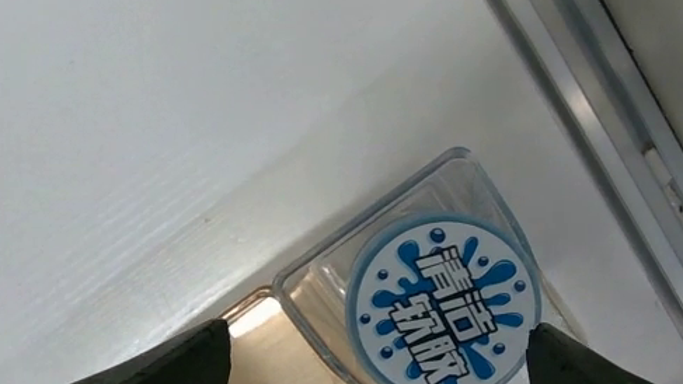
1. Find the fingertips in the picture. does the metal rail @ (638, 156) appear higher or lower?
Higher
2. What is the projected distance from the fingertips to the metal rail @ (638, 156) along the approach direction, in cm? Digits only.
14.8
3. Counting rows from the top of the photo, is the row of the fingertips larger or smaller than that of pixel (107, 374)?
Smaller
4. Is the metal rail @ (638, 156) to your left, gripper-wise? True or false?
False
